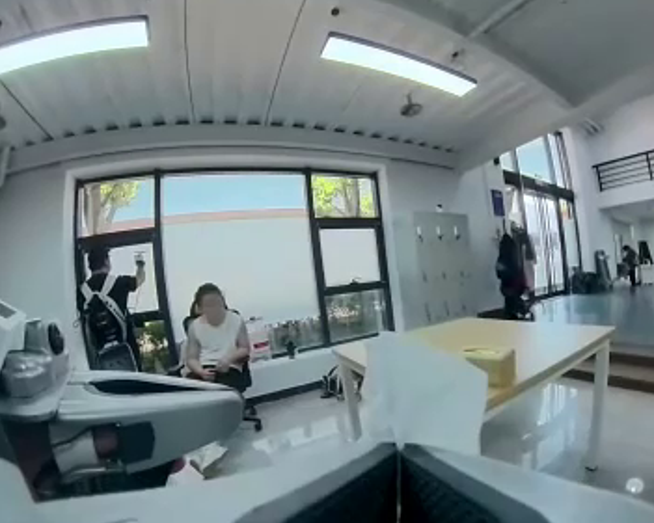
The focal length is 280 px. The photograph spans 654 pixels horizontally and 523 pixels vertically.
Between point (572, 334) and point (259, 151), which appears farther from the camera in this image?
point (259, 151)

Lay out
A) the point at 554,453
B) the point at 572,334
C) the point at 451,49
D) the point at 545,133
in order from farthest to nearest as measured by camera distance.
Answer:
the point at 545,133 > the point at 451,49 > the point at 554,453 > the point at 572,334

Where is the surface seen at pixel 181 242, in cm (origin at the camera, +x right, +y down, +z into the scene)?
(-147.6, -20.9, 287.5)

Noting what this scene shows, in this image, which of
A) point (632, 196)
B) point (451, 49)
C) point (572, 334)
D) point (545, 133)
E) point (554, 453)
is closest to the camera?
point (572, 334)

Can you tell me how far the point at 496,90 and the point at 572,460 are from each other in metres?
3.025

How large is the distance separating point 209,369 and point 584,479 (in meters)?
2.426

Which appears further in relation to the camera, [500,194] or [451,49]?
[500,194]

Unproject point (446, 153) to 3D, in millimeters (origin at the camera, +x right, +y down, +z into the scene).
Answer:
(1543, -1518, 3524)

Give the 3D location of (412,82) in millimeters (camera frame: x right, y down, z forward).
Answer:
(661, -1584, 2217)

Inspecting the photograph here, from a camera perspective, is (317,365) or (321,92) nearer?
(321,92)

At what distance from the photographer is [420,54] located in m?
1.866

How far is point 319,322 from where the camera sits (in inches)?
124.55

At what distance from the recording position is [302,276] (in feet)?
10.423

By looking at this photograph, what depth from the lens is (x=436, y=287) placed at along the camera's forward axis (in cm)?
287.1

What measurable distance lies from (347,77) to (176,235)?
216.1cm

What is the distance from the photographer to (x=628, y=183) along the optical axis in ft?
10.341

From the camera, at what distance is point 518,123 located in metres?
2.536

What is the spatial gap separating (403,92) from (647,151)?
4569mm

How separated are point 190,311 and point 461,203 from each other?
11.388ft

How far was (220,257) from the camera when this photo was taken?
9.721 ft

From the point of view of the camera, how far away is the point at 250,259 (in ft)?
9.994

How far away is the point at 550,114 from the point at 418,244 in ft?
6.458

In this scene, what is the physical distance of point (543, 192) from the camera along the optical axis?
423.5cm
